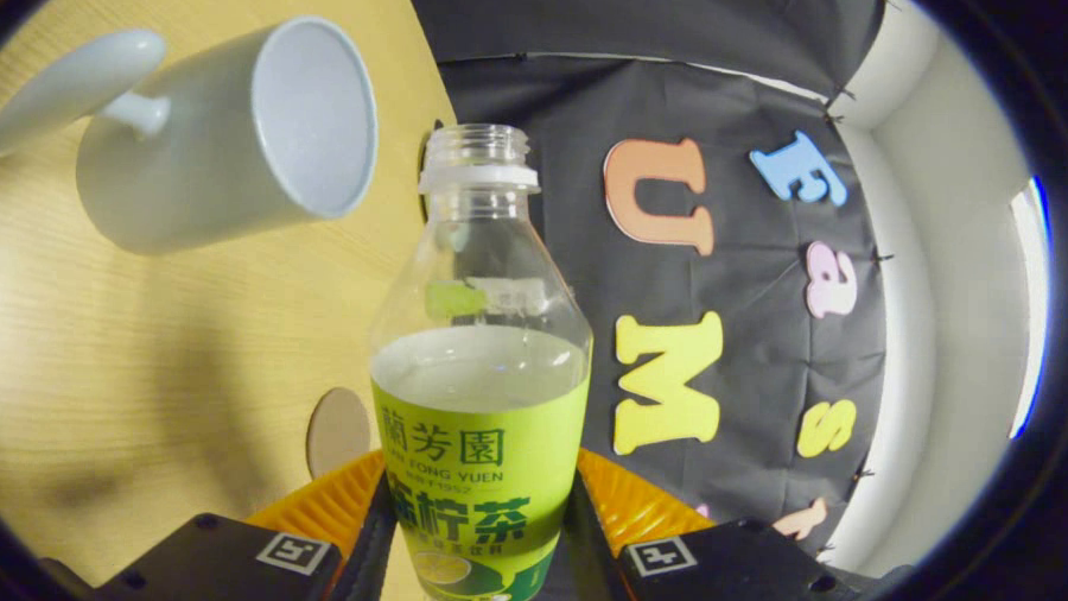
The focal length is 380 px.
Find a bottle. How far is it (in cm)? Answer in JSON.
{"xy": [477, 333], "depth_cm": 9.1}
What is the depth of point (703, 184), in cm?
79.9
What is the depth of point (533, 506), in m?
0.10
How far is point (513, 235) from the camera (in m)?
0.10
